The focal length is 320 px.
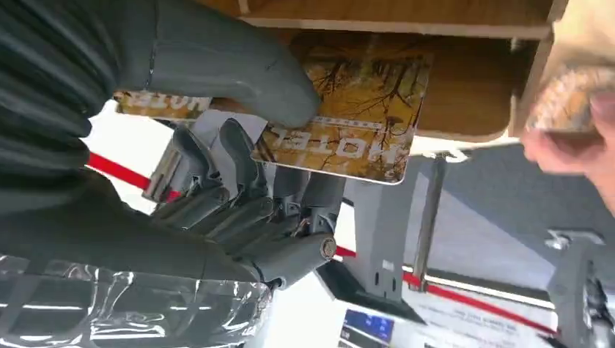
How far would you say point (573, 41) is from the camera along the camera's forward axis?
0.813 ft

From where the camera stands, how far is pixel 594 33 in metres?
0.24

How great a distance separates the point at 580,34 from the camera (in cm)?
24.0

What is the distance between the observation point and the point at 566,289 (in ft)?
8.56

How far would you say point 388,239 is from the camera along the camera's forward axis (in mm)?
1279

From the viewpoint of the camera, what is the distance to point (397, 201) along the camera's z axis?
1352mm

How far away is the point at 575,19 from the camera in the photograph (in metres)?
0.23
